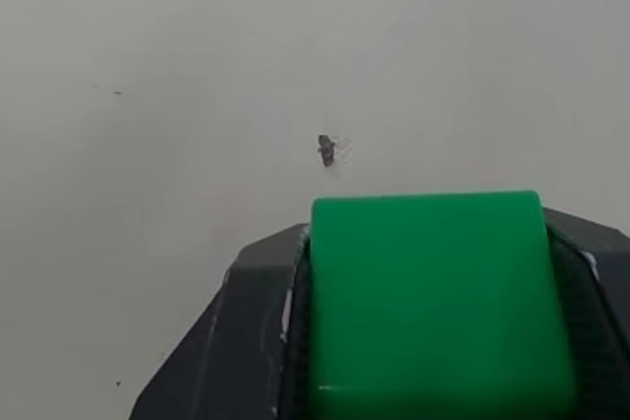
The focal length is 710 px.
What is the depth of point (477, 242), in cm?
8.2
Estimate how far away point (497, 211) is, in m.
0.084
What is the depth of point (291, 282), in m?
0.073
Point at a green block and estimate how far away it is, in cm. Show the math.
Pixel: (443, 368)
Edge pixels: (312, 346), (565, 336)
Size in the image = sqrt((565 - 312)**2 + (346 - 336)**2) = 253 px
Physical size ~ 2.7 cm
Distance from the camera = focal length * physical size / size in the image = 710 * 2.7 / 253 = 7.6 cm
